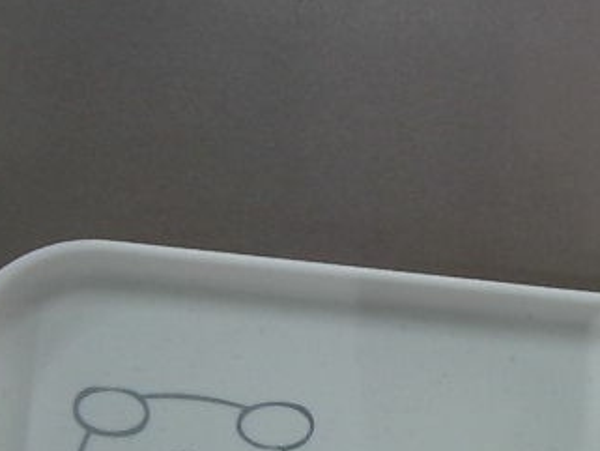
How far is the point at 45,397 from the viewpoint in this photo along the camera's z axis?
21.8cm

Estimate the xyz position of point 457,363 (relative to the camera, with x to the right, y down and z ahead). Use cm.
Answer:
(4.2, 3.7, 22.5)

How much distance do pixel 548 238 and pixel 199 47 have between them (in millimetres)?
108

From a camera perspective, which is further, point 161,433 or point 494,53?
point 494,53

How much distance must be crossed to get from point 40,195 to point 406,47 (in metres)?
0.106

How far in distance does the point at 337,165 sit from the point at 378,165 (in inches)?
0.44

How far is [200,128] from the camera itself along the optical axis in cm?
23.3

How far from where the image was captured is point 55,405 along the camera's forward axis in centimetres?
21.8

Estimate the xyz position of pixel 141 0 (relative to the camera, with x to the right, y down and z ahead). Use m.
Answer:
(-0.042, -0.060, 0.235)

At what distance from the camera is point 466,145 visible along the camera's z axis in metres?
0.237

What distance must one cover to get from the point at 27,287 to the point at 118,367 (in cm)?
3.0

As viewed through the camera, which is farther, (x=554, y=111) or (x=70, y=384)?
(x=554, y=111)

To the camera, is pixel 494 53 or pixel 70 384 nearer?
pixel 70 384

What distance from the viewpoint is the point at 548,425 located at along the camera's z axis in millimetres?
225

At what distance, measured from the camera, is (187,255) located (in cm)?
22.0

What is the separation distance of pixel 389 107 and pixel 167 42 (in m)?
0.062

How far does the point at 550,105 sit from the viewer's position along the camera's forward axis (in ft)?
0.787

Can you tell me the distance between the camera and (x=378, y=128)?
0.774 feet

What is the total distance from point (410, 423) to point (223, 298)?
0.193 ft

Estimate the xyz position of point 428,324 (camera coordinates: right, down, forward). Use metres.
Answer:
(0.034, 0.026, 0.225)

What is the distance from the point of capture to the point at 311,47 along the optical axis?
23.7 centimetres
